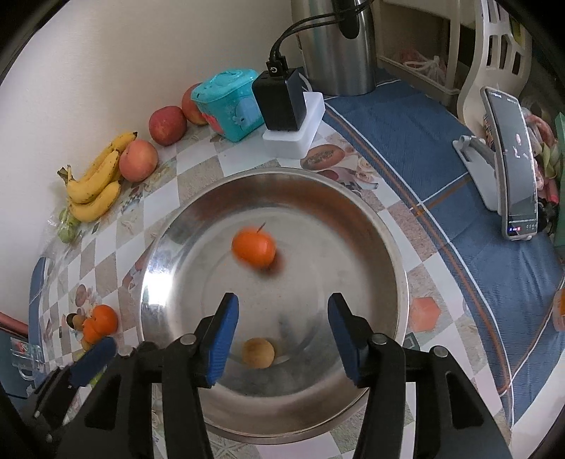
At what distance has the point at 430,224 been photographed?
0.554 ft

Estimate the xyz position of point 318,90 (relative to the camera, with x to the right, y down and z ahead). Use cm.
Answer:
(6.1, -25.0, 28.8)

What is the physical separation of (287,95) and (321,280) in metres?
0.172

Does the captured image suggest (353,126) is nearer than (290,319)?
No

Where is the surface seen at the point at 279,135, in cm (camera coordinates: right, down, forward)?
(-0.2, -12.0, 22.1)

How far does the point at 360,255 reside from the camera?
16.7cm

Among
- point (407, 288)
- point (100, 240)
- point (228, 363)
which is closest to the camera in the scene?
point (407, 288)

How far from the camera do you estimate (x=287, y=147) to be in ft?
0.737

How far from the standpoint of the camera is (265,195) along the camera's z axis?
8.12 inches

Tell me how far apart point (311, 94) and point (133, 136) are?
1.040 ft

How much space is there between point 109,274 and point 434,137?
0.487 meters

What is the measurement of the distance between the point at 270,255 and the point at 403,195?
142mm

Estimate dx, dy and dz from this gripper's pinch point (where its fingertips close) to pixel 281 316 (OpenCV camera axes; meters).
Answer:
(-0.001, 0.024, 0.043)

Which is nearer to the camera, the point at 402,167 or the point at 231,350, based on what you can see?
the point at 231,350

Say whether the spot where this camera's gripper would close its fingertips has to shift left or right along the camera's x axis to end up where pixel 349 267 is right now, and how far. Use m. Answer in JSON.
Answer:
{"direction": "right", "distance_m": 0.055}

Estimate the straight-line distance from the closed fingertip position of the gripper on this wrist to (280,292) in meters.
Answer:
0.052

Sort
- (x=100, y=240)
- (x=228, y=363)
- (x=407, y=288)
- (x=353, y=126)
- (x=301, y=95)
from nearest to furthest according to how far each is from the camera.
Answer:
(x=407, y=288) → (x=228, y=363) → (x=301, y=95) → (x=353, y=126) → (x=100, y=240)

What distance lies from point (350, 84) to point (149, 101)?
0.372 m

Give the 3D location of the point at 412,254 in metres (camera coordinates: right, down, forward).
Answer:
(0.114, 0.010, 0.163)

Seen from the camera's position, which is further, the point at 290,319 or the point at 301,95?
the point at 301,95

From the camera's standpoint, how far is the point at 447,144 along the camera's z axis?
198mm

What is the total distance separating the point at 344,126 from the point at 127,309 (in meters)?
0.360

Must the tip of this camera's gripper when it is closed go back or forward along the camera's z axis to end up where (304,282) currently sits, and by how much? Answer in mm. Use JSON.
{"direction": "forward", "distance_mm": 50}

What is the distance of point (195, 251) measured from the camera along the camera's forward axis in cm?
21.3

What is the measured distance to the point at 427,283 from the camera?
15.0cm

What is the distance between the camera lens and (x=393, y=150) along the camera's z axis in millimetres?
211

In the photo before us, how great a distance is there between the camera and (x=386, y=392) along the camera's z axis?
0.146ft
